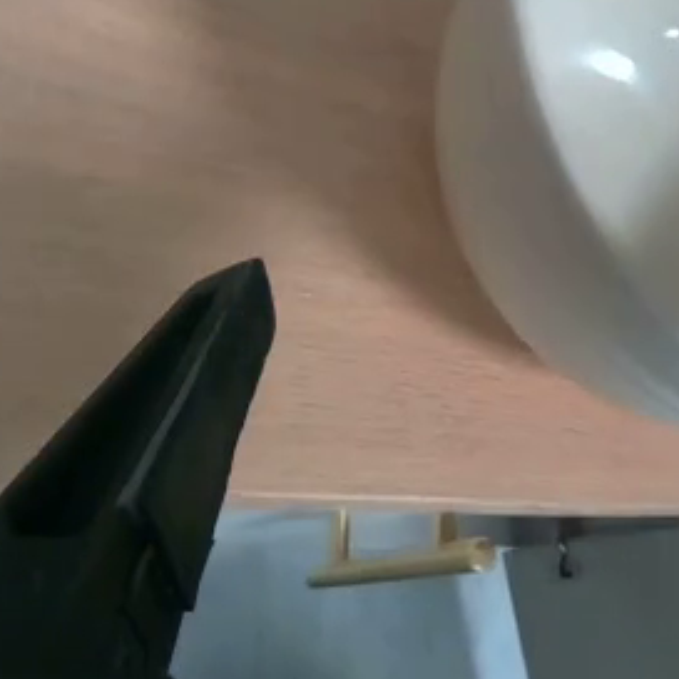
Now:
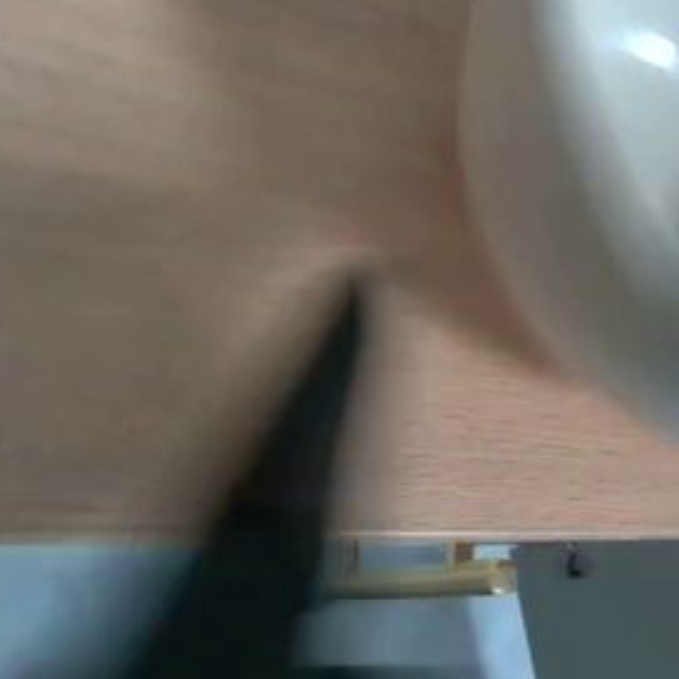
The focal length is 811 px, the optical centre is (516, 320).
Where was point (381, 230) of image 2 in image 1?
[366, 229]
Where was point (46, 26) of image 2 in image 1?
[72, 50]
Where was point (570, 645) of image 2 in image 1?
[560, 644]
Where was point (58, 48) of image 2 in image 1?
[82, 70]
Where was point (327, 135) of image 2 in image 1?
[317, 145]
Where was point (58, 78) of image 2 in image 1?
[83, 96]
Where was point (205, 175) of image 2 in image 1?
[210, 180]
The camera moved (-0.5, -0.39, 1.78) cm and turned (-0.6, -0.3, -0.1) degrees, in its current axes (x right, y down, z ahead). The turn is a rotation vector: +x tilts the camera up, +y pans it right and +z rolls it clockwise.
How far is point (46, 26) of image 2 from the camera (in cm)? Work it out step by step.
Same point in image 1: (72, 50)
Lens distortion: too large to triangulate
Estimated depth ≈ 11.9 cm
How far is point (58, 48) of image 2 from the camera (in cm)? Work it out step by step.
Same point in image 1: (82, 70)
Lens distortion: small
With the camera's turn undone = (82, 70) rotated by (0.6, 0.3, 0.1) degrees = (86, 61)
Disparity in x = 86 - 58 = 28 px
Pixels from centre = 86 - 516 = -430 px
Depth = (focal length · move right - pixels from centre · move ahead) / disparity = (811 · (-0.5) - (-430) · 1.78) / 28 = (-405.5 - (-765.4)) / 28 = 359.9 / 28 = 12.9 cm
